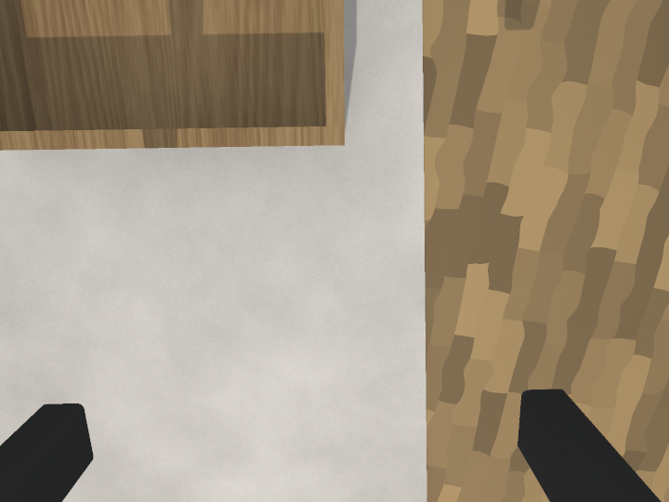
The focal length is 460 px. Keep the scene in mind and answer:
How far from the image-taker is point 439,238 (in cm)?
19.4

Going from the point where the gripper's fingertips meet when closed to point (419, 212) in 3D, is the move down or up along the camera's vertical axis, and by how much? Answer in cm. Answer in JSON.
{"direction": "up", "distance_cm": 5.8}

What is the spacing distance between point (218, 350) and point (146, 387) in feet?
0.126

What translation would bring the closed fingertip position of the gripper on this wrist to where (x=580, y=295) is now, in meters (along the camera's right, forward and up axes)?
(0.114, 0.087, 0.023)

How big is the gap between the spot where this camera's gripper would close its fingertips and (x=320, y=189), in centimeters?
10.1

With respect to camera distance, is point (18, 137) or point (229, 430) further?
point (229, 430)

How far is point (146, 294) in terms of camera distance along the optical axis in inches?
7.80

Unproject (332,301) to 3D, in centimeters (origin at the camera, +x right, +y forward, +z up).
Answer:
(-0.1, 19.9, -2.2)

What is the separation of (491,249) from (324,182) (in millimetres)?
76

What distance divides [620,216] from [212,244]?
6.69 inches

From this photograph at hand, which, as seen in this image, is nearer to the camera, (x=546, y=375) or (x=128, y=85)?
(x=128, y=85)

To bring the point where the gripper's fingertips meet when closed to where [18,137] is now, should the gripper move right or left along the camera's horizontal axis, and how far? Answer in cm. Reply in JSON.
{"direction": "left", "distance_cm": 9.8}

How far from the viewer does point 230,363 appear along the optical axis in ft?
0.675

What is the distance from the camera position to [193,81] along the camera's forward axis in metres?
0.175

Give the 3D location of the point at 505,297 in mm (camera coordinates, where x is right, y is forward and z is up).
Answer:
(74, 199, -20)

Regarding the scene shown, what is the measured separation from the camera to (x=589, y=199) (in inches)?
7.46

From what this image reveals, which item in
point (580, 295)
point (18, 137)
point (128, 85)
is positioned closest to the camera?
point (18, 137)

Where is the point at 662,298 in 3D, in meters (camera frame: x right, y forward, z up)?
(0.142, 0.199, -0.021)

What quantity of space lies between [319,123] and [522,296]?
11.3 cm

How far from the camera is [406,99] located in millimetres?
179

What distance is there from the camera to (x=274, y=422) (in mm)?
213

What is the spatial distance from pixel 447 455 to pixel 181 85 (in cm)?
19.9

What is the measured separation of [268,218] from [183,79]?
6.2 centimetres

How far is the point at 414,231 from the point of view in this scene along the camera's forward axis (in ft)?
0.628

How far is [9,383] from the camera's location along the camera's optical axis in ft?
0.684

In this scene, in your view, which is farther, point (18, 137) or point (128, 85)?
point (128, 85)

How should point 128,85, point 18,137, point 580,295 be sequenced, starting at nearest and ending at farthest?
1. point 18,137
2. point 128,85
3. point 580,295
